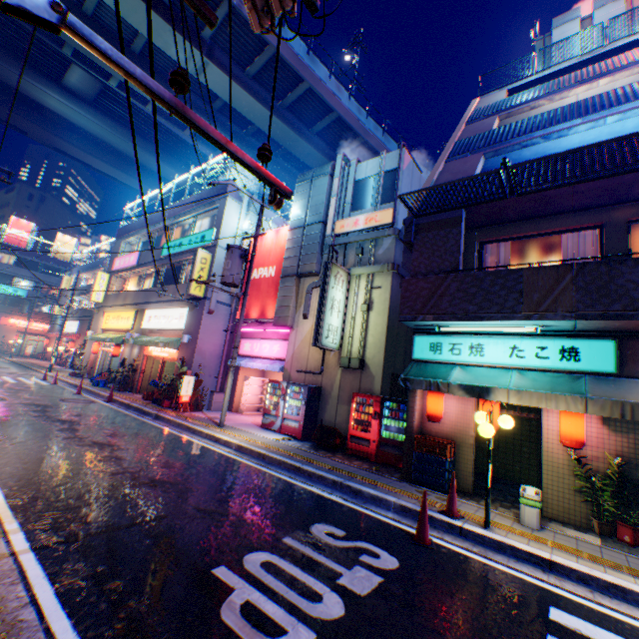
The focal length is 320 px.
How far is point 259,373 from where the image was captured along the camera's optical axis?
18.8 m

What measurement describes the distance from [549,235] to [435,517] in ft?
24.3

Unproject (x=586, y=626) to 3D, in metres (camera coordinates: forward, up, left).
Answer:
(3.98, -3.83, -3.33)

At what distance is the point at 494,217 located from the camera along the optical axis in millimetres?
8688

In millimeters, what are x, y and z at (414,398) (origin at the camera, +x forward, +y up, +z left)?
(9125, -2267, -2723)

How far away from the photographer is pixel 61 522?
4656 millimetres

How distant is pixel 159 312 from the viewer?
20078 mm

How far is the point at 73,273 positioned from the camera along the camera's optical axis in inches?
1730

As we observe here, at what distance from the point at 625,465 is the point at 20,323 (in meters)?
66.6

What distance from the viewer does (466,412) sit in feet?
28.8

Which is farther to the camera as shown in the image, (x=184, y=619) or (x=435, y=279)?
(x=435, y=279)

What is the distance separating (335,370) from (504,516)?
24.1ft

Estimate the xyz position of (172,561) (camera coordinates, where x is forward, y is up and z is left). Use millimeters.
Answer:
(4117, -3120, 1898)

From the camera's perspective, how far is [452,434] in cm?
888

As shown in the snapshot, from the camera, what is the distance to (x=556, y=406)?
6535mm

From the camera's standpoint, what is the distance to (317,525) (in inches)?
225

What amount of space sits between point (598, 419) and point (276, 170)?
1319 inches

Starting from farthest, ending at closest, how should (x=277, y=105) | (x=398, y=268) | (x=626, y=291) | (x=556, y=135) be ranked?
(x=277, y=105)
(x=398, y=268)
(x=556, y=135)
(x=626, y=291)

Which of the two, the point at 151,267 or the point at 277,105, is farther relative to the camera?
the point at 277,105

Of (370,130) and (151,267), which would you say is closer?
(151,267)

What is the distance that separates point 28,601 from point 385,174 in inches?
601

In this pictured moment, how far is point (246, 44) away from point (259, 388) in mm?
23858

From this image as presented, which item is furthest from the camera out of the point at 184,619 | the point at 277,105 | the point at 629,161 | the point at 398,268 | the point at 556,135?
the point at 277,105
